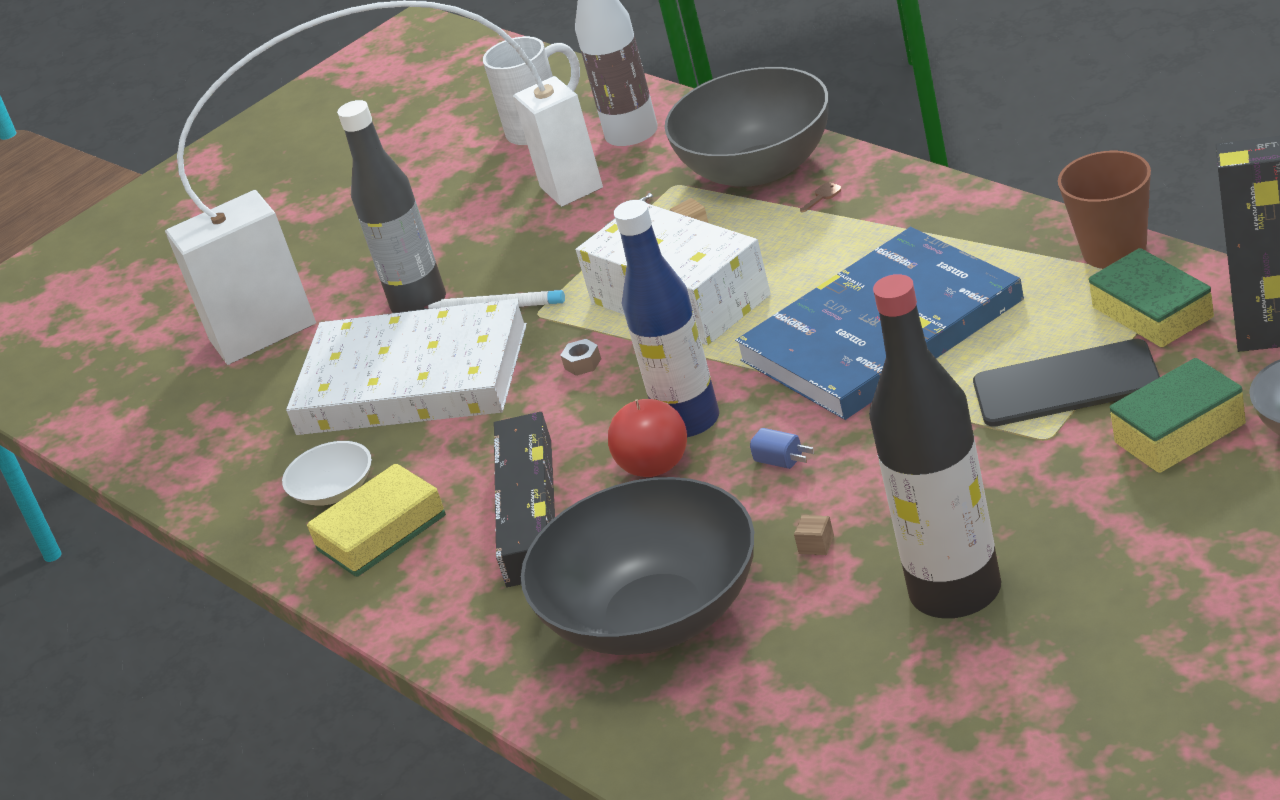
The marker — depth (feet)? Digits only.
=> 8.1
How long do you think the sponge at pixel (376, 519) is (feet)? Digits only.
=> 0.4
